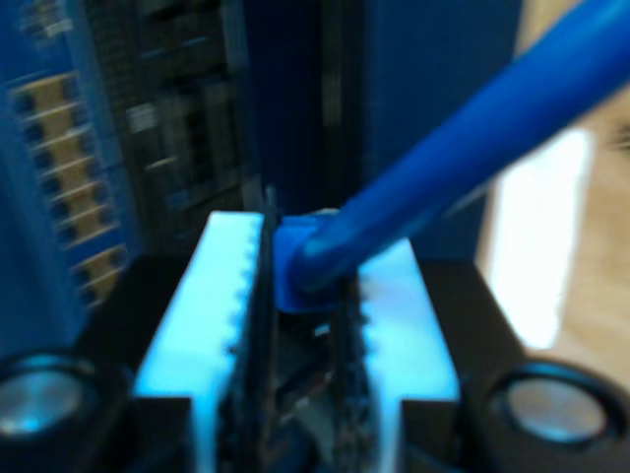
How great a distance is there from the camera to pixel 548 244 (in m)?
0.377

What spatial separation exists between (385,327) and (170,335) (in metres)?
0.026

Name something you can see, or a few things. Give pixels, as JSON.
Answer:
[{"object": "cable", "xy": [442, 163]}]

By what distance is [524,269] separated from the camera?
0.394m

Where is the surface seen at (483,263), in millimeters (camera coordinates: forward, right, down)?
(413, 111, 20)

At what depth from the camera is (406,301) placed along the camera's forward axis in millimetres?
81

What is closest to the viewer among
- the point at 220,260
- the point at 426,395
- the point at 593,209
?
the point at 426,395

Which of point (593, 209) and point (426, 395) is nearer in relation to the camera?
point (426, 395)

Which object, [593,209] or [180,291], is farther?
[593,209]

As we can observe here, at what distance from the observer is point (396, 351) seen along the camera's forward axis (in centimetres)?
7.1

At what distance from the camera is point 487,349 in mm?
72

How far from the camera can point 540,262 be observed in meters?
0.385

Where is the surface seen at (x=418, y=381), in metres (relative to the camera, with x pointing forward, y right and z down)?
(0.066, 0.011, 0.016)

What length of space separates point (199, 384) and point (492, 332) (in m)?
0.036

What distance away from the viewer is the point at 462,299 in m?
0.083

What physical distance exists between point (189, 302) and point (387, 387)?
0.097 feet

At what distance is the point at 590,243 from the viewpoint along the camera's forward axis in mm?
360
